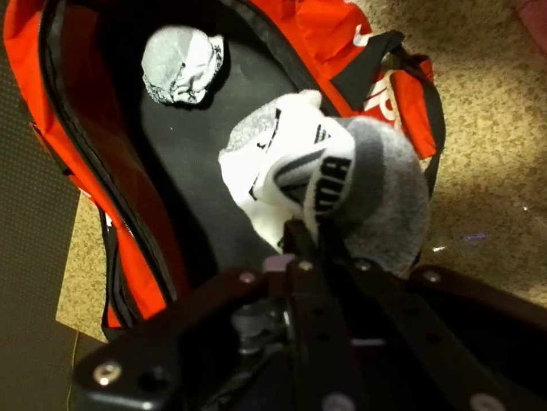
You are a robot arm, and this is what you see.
To grasp the balled white-grey sock at (x=182, y=65), the gripper must open about 9 cm.
The estimated depth of the balled white-grey sock at (x=182, y=65) from the camera is 44 cm.
